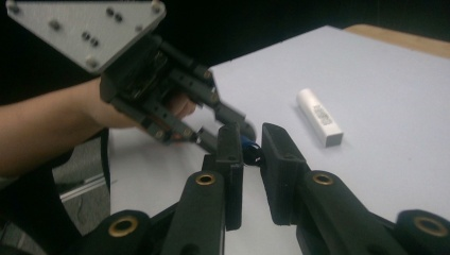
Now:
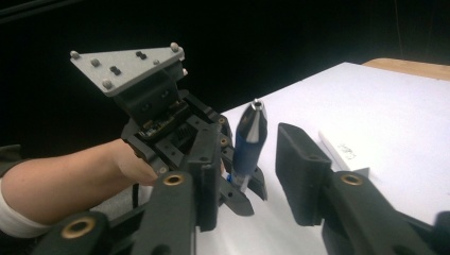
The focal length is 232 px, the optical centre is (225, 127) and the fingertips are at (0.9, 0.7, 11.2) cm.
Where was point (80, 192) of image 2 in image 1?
[44, 141]
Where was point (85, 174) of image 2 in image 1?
[48, 125]
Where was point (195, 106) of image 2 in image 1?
[176, 60]
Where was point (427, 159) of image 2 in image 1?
[395, 127]
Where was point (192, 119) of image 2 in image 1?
[175, 74]
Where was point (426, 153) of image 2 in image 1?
[394, 121]
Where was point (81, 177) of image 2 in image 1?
[44, 127]
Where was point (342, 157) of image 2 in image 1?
[318, 123]
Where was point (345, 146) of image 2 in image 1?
[322, 111]
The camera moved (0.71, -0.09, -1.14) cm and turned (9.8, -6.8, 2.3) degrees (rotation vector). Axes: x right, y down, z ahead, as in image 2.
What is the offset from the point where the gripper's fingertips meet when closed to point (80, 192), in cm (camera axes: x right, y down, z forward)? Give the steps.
Same point in image 1: (44, 141)
Lens distortion: small
Without the rotation = (44, 141) rotated by (-9.8, 6.8, -2.3) degrees = (82, 185)
Shift in y = 185 - 192 = -7 px, too small to triangulate
Depth: about 28.0 cm
Right of the camera: about -17.8 cm
Down from the camera: about 8.0 cm
From the fingertips = (right, down, depth) - fingertips = (-17.8, 8.0, 28.0) - (0.9, 0.7, 11.2) = (-18.7, 7.3, 16.8) cm
If I closed now, would that point be between the fingertips? no
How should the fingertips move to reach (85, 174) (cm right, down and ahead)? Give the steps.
Same point in image 1: (48, 125)
Lens distortion: small
Without the rotation = (48, 125) rotated by (-9.8, 6.8, -2.3) degrees = (87, 170)
Shift in y = 170 - 174 = -4 px, too small to triangulate
Depth: about 27.4 cm
Right of the camera: about -16.7 cm
Down from the camera: about 5.7 cm
From the fingertips = (right, down, depth) - fingertips = (-16.7, 5.7, 27.4) - (0.9, 0.7, 11.2) = (-17.6, 5.0, 16.2) cm
If I closed now, would that point be between the fingertips? no
